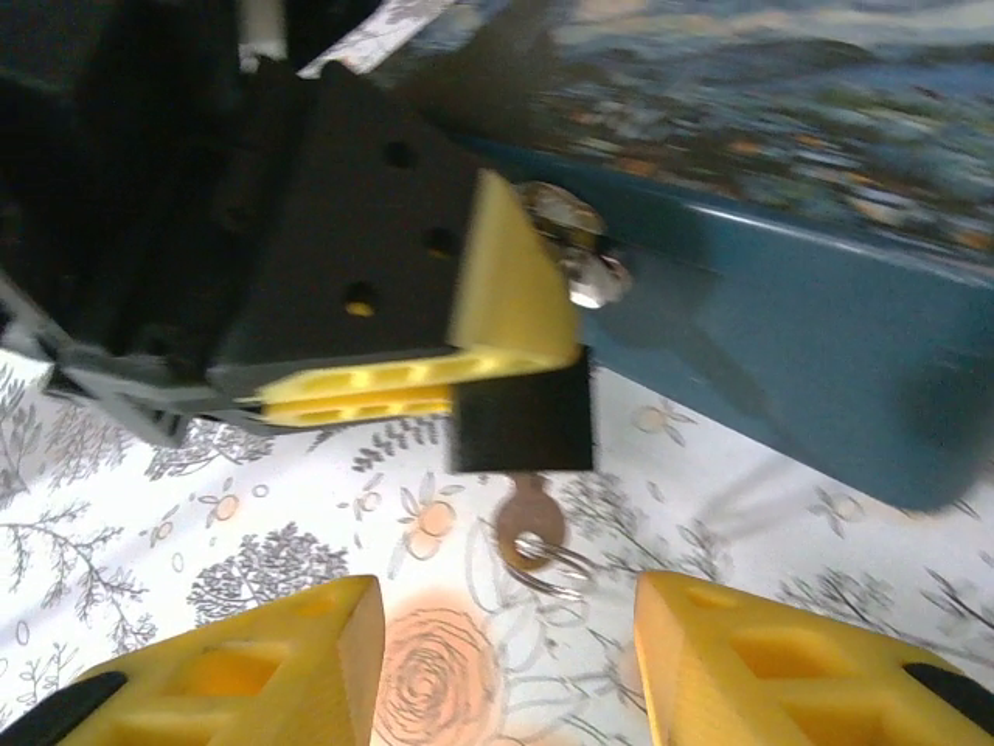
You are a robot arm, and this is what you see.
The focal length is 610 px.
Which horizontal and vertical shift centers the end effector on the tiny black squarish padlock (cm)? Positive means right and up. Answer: 0.3, 1.1
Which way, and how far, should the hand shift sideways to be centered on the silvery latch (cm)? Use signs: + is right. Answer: 1.6
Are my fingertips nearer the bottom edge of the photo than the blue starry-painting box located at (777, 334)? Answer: yes
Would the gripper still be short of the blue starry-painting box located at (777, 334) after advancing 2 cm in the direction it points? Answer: yes
